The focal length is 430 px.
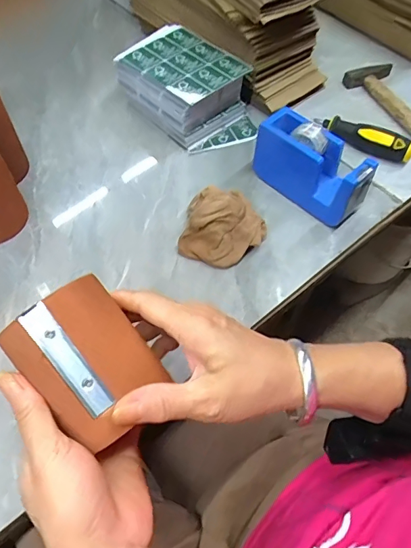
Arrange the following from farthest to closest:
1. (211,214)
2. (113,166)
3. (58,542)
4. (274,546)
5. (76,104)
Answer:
1. (76,104)
2. (113,166)
3. (211,214)
4. (274,546)
5. (58,542)

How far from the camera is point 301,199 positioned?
50.5cm

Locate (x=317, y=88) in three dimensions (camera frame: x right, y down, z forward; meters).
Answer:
(0.159, -0.264, 0.619)

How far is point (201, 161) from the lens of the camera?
0.551 meters

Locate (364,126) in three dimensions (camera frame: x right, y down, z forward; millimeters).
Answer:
(196, -182, 537)

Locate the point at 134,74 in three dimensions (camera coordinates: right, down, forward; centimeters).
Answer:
(-8.8, -24.8, 54.0)

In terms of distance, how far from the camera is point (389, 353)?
1.030 ft

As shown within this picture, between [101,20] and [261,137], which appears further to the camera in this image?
[101,20]

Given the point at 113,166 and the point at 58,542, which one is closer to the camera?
the point at 58,542

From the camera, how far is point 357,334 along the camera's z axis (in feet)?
3.964

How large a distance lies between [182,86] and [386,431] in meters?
0.417

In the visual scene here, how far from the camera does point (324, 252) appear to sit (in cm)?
48.0

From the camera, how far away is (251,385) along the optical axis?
279mm

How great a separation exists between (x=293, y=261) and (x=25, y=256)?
0.294 m

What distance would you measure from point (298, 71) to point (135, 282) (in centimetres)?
37.5

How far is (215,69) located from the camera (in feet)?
1.718

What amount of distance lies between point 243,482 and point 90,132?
0.468m

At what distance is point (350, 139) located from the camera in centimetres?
53.8

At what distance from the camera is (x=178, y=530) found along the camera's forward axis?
423 millimetres

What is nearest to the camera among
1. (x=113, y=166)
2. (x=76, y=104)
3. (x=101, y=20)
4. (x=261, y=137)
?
(x=261, y=137)

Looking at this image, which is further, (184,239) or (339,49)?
(339,49)

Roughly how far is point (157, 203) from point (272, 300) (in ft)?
0.596

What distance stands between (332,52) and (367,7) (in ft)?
0.255
